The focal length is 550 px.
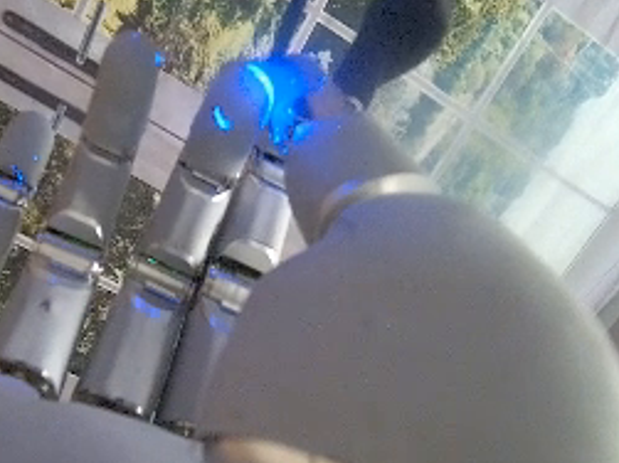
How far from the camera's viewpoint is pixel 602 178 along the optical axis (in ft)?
2.214

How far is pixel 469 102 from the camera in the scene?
24.22 inches

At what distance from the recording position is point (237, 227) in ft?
0.416

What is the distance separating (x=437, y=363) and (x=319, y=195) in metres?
0.047

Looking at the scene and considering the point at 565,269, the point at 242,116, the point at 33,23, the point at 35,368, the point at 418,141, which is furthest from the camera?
the point at 565,269

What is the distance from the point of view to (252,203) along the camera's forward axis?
0.424 ft

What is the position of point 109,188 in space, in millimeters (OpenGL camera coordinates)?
(-47, 9, -122)

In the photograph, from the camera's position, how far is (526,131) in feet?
2.098

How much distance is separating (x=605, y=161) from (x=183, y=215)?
2.097 ft

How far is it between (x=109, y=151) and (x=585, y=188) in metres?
0.642

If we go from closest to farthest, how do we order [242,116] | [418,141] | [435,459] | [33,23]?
1. [435,459]
2. [242,116]
3. [33,23]
4. [418,141]

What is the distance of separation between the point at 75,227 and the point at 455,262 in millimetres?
83

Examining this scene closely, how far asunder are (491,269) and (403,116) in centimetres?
55.0

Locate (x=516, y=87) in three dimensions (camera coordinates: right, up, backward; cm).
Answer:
(19.6, 13.0, -62.3)

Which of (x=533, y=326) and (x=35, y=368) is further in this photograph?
(x=35, y=368)

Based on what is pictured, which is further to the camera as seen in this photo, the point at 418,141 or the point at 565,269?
the point at 565,269

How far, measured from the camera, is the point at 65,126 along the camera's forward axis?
51.5 cm

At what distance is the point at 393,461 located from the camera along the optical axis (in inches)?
1.83

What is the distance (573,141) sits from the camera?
0.655 m

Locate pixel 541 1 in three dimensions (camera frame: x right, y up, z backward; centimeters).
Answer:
(20.9, 20.0, -60.3)

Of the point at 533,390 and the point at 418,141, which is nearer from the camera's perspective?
the point at 533,390

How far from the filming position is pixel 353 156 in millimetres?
100

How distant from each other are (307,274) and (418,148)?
0.567 m
